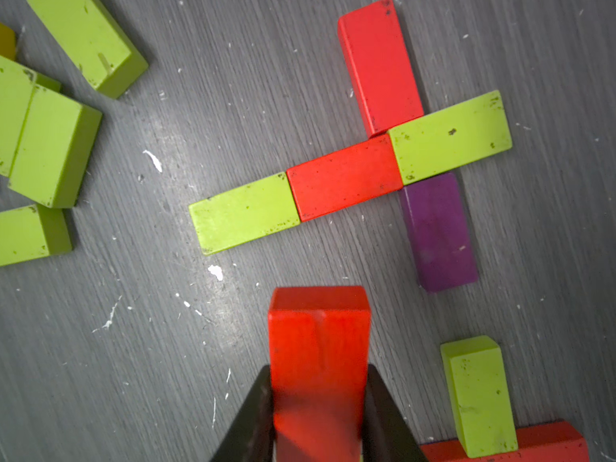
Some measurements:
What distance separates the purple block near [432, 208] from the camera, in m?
Maybe 0.146 m.
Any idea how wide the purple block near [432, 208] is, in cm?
The purple block near [432, 208]: about 3.1 cm.
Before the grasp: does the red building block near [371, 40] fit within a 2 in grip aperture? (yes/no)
Yes.
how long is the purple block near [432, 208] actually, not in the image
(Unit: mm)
It's about 58 mm long.
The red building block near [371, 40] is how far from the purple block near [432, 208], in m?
approx 0.090 m
